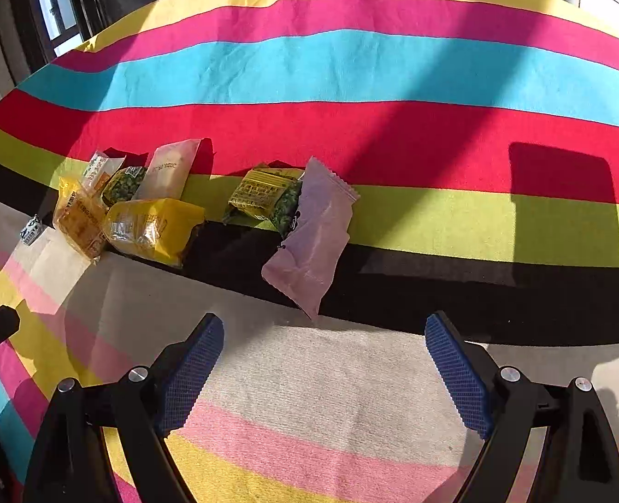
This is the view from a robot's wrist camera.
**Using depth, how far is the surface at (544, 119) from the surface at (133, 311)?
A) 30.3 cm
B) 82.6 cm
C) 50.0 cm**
A)

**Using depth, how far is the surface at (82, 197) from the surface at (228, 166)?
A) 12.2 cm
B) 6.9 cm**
A)

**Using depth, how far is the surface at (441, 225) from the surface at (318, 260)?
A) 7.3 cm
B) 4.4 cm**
A)

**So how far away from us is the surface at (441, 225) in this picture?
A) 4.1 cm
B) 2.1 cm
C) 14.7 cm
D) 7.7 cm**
C)

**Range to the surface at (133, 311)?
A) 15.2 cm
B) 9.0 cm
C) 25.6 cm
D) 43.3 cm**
A)

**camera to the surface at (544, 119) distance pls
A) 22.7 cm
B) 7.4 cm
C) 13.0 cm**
C)

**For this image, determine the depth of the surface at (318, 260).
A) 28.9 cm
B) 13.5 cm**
B)

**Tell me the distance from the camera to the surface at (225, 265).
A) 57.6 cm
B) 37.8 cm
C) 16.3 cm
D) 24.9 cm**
C)

